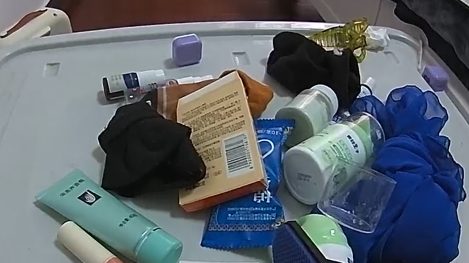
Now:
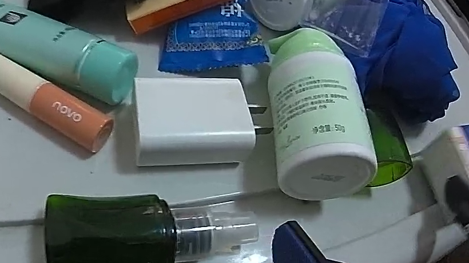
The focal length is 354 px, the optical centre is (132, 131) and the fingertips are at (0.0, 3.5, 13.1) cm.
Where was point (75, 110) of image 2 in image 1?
out of view
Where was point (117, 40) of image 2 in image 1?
[171, 217]
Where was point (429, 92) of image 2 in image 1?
[426, 258]
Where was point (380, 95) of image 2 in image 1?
out of view
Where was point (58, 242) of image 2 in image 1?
out of view
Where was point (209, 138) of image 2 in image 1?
out of view
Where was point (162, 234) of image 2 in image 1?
out of view
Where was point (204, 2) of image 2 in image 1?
[240, 192]
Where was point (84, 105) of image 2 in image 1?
out of view
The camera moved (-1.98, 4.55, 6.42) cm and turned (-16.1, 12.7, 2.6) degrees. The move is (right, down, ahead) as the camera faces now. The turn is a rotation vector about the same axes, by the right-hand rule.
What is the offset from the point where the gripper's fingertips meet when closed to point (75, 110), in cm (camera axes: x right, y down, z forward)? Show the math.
Match in image 1: out of view, so can't triangulate
Depth ≈ 16.1 cm
Right of the camera = (x - centre x) * depth / focal length = (75 - 132) * 16.1 / 354 = -2.6 cm
Down from the camera = (y - centre y) * depth / focal length = (110 - 131) * 16.1 / 354 = -1.0 cm
From the fingertips = (right, down, depth) - fingertips = (-2.6, -1.0, 16.1) - (0.0, 3.5, 13.1) = (-2.6, -4.5, 3.0) cm
Is that point where the fingertips would close? no
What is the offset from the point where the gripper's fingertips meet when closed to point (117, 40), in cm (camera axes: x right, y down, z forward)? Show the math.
Match in image 1: (171, 217)
Lens distortion: too large to triangulate
Depth ≈ 21.2 cm
Right of the camera ≈ -0.9 cm
Down from the camera ≈ -5.6 cm
From the fingertips = (right, down, depth) - fingertips = (-0.9, -5.6, 21.2) - (0.0, 3.5, 13.1) = (-0.9, -9.1, 8.1) cm
Is that point where the fingertips would close? no
